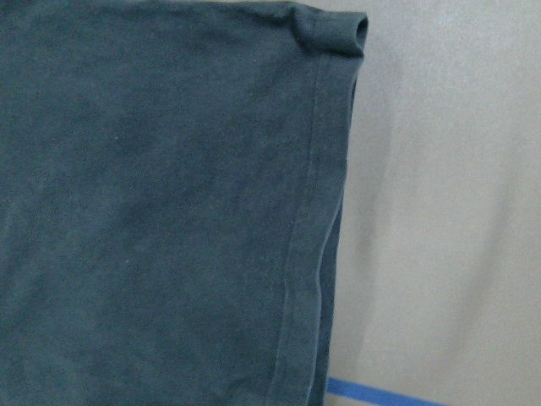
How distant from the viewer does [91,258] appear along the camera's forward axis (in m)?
0.225

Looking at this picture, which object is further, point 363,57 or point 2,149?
point 2,149

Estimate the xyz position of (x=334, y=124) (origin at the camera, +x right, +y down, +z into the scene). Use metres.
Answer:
(0.034, -0.042, 0.213)

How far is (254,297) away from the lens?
0.217 meters

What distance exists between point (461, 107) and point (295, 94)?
90mm

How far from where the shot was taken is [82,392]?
230 mm

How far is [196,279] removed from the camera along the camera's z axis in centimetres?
22.0

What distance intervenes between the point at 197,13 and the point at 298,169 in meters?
0.103

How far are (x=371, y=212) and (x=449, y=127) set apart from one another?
0.204 ft

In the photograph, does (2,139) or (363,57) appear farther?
(2,139)

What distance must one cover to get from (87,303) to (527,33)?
0.935 ft

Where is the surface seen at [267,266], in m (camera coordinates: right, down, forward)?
(-0.002, 0.036, 0.216)

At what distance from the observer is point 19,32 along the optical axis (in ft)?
0.740

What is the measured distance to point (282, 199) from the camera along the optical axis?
0.213 metres

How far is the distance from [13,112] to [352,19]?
19.8 cm

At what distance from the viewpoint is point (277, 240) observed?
21.4 cm

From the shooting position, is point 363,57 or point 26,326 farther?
point 26,326

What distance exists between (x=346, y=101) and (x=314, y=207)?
6.0cm

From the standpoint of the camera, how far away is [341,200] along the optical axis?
21.6 centimetres

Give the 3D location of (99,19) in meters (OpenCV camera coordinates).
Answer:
(-0.098, -0.103, 0.221)

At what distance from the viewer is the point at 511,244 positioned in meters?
0.212
